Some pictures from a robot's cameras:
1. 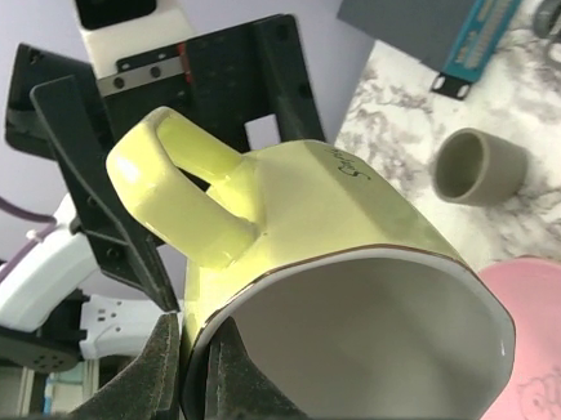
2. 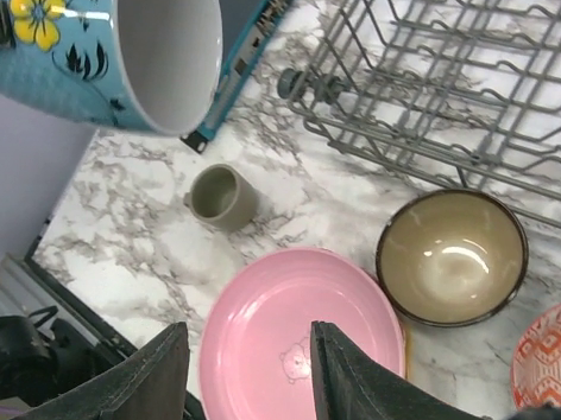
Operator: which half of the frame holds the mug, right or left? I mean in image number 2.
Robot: left
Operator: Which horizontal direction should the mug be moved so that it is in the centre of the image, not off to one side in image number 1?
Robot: left
